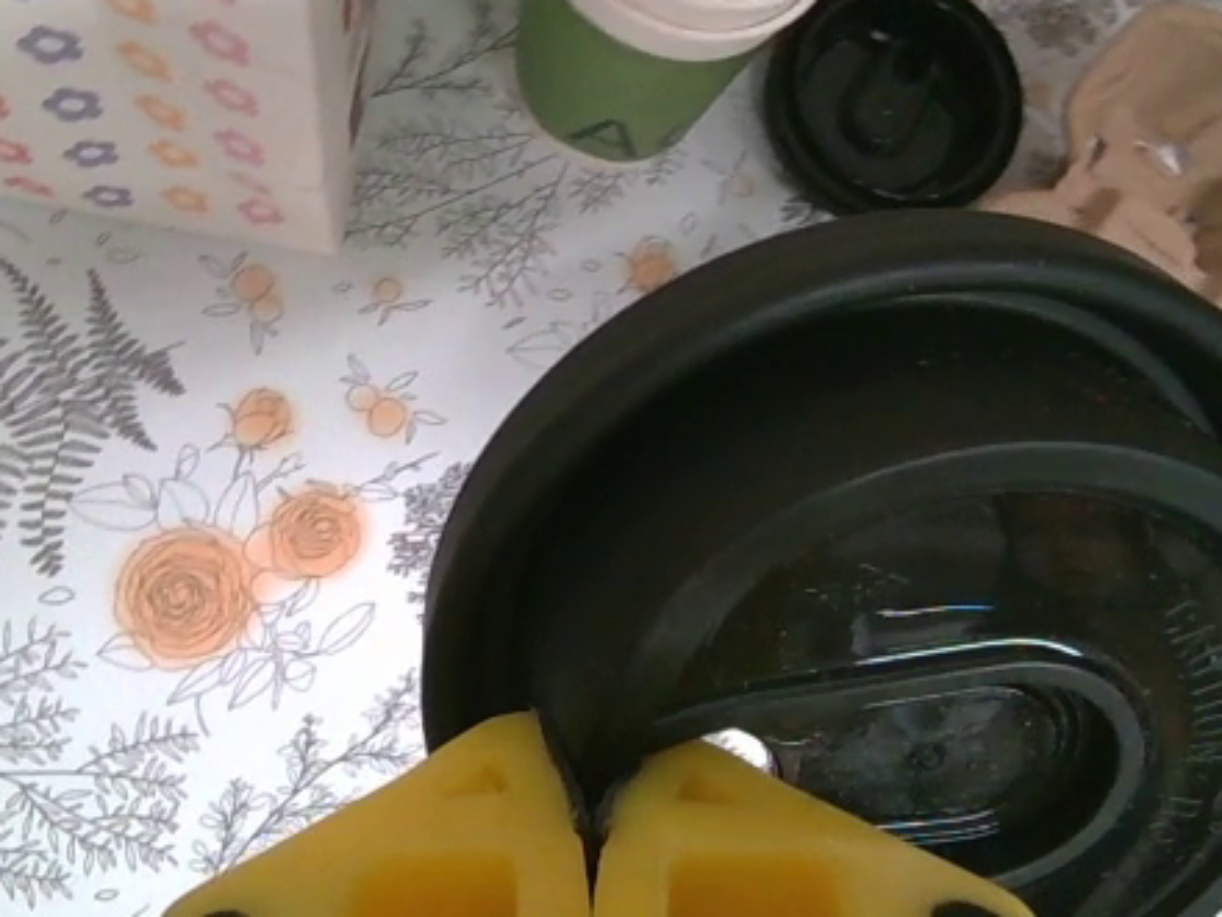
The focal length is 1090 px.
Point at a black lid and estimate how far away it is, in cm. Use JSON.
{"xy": [890, 90], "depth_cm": 38.9}
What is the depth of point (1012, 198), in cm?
35.5
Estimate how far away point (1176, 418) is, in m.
0.09
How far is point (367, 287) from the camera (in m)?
0.36
